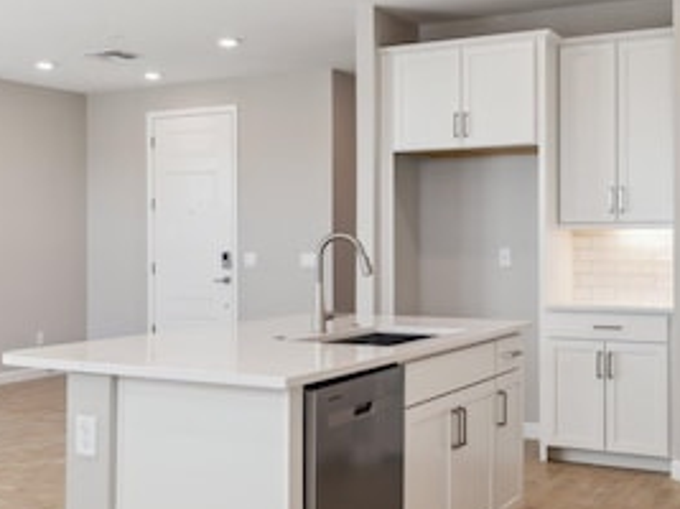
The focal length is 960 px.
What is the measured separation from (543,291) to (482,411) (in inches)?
73.4

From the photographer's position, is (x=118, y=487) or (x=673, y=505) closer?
(x=118, y=487)

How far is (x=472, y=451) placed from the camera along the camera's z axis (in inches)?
146

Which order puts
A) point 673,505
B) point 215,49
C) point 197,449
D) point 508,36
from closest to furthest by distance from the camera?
point 197,449, point 673,505, point 508,36, point 215,49

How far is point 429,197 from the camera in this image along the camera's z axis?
6.36 metres

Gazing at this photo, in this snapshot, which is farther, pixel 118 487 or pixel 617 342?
pixel 617 342

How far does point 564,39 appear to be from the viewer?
5.72 m

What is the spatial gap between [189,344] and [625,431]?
3.08 meters

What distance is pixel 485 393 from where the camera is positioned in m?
3.84

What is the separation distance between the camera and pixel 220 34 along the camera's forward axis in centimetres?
673

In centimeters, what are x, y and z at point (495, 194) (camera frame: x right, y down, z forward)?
(99, -39, 617)

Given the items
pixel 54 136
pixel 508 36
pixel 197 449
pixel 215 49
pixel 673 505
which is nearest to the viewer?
pixel 197 449

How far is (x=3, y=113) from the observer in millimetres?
8392

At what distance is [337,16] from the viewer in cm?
627

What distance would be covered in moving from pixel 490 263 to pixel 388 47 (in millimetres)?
1528

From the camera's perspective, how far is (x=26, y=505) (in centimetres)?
455

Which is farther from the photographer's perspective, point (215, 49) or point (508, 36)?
point (215, 49)

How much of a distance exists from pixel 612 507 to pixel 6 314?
18.9 feet

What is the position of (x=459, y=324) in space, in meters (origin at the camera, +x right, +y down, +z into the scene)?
(0.51, 0.30, 4.11)

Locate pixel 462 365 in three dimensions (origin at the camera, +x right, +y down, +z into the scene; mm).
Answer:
(457, 415, 3626)

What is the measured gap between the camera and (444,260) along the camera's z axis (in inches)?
249

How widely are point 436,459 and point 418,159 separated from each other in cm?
319

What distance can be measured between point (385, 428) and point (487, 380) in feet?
3.20
